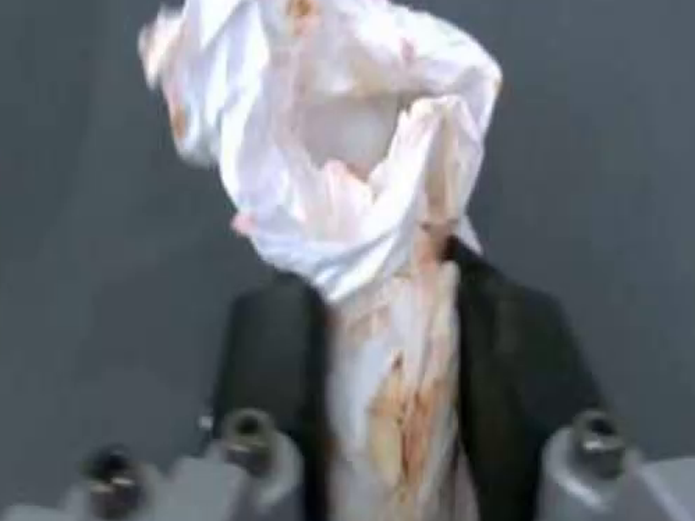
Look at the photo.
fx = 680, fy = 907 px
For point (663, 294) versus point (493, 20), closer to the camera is point (663, 294).
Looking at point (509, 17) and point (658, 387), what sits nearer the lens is point (658, 387).
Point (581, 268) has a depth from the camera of 132 mm.
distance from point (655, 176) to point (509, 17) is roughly 42 mm
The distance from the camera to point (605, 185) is 141 mm.
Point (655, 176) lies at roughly 142 mm from the camera.
